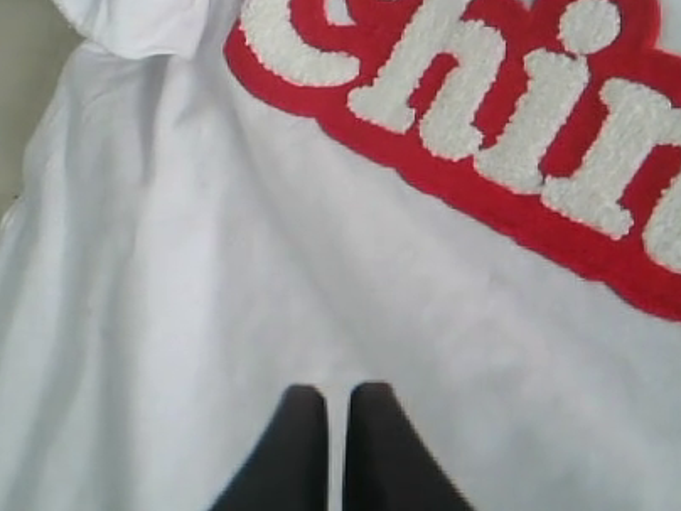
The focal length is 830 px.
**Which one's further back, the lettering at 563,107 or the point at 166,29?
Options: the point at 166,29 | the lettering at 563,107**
the point at 166,29

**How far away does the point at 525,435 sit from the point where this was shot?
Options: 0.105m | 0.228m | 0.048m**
0.228m

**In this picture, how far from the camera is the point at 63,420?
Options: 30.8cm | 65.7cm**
30.8cm

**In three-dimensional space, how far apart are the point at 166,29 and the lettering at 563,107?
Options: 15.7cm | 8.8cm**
15.7cm

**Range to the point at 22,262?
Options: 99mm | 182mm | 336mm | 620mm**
336mm

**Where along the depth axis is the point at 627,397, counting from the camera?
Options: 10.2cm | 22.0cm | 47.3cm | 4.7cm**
22.0cm

